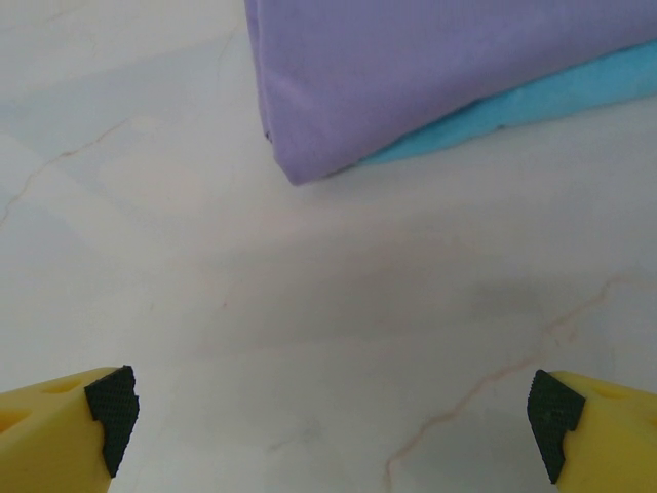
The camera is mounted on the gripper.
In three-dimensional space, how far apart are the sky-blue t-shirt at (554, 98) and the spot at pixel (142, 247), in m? My estimate is 0.201 m.
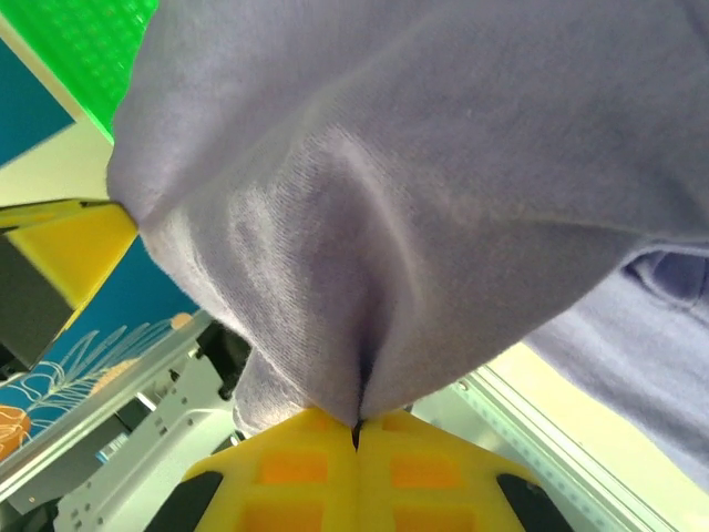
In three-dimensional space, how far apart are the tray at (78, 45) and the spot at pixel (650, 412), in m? My estimate is 0.316 m.
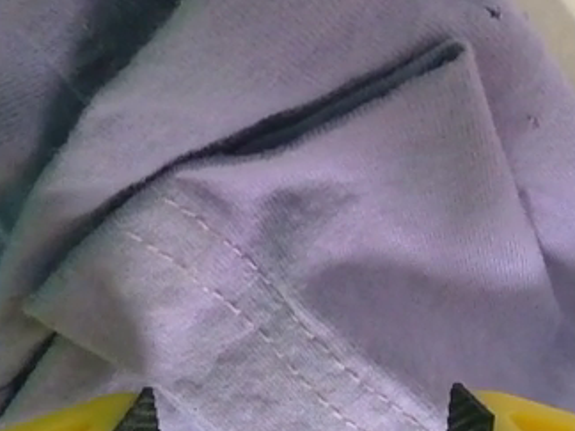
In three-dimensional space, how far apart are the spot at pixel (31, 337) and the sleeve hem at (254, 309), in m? My estimate is 0.030 m.
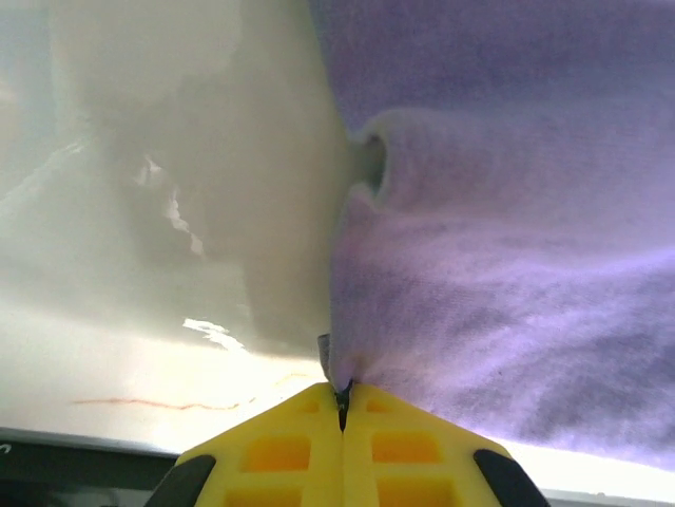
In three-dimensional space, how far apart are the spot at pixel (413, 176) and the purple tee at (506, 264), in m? My estimate is 0.031 m.
